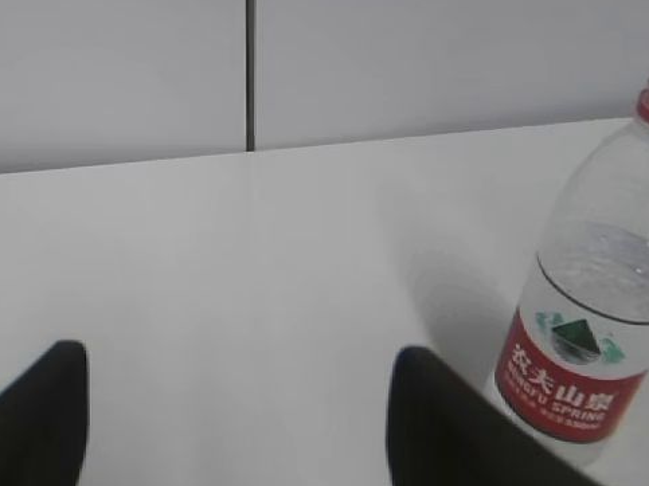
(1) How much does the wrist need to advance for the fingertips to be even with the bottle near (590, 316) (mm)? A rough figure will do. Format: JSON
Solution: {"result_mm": 142}
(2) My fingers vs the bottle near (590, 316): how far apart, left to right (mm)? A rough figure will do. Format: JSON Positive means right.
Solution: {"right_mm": 146}
